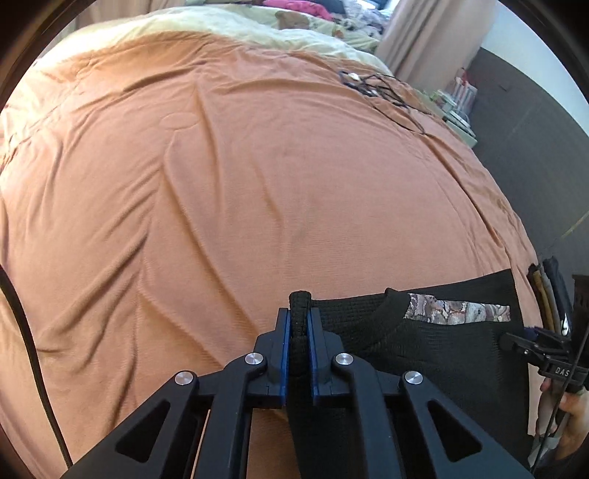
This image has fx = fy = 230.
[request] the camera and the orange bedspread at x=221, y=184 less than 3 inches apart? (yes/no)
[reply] no
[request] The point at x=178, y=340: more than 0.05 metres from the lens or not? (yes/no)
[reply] yes
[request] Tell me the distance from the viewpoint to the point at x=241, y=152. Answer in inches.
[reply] 8.1 inches
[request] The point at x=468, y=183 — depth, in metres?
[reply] 0.348 metres
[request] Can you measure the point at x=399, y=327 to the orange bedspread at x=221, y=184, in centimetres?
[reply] 17.4 centimetres
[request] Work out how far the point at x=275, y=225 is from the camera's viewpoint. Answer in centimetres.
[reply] 17.2 centimetres
